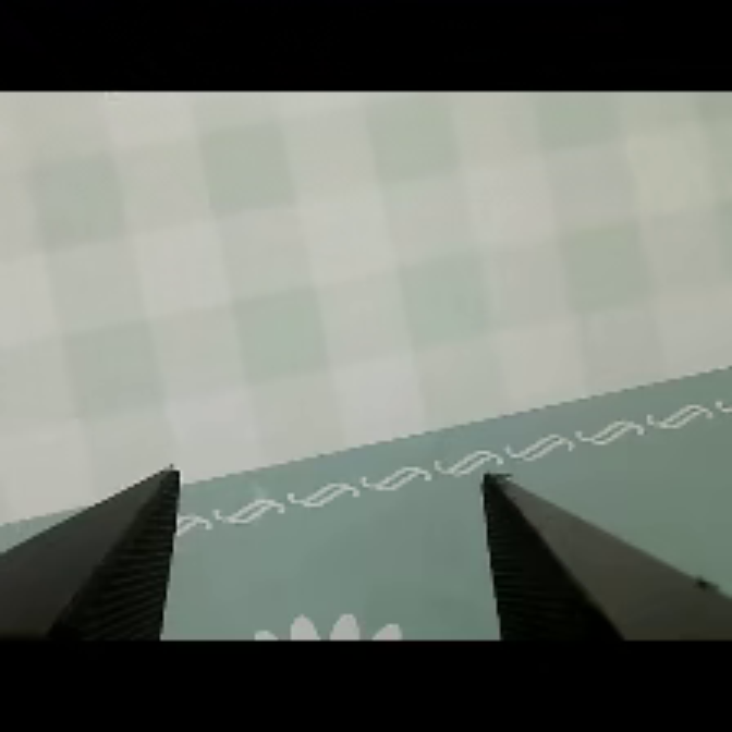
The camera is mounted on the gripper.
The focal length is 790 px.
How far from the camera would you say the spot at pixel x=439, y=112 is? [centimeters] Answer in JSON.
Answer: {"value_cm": 36.6}
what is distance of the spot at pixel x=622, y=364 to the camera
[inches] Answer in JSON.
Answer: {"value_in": 14.7}
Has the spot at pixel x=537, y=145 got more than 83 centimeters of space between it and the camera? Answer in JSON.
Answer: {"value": false}
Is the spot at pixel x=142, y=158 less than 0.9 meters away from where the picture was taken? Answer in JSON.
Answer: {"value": true}
